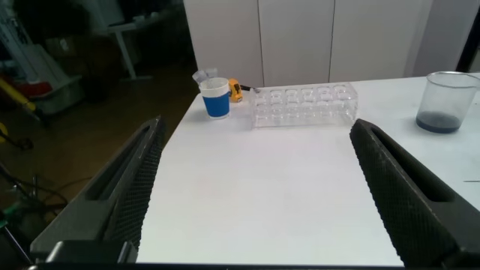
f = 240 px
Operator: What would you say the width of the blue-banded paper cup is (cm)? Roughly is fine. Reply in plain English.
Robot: Close to 6 centimeters.
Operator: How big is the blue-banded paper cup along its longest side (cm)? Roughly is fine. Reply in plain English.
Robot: Approximately 11 centimeters.
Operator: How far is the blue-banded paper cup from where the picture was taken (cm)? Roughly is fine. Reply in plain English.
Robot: I'd estimate 64 centimeters.
